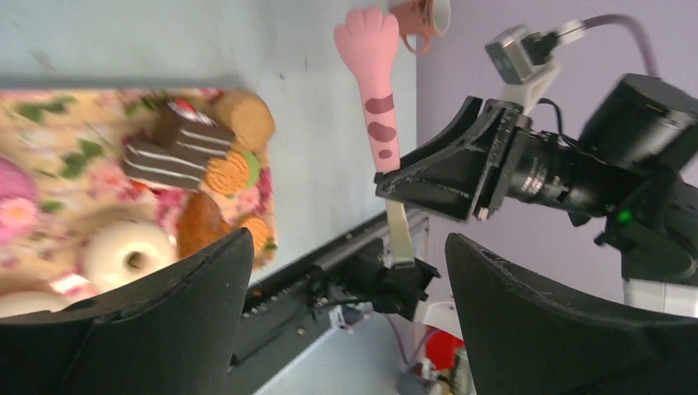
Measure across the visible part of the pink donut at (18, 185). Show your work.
True span ≈ 4.7 cm
Edges: (19, 167), (19, 236)
Apparent span = 236 - 167 = 69 px
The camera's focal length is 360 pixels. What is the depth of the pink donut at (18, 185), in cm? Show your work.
Depth = focal length · true span / apparent span = 360 · 4.7 / 69 = 24.5 cm
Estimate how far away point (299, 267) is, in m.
0.529
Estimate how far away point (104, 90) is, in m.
0.282
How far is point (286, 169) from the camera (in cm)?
47.0
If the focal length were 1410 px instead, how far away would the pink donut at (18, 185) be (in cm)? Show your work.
Depth = focal length · true span / apparent span = 1410 · 4.7 / 69 = 96.0 cm
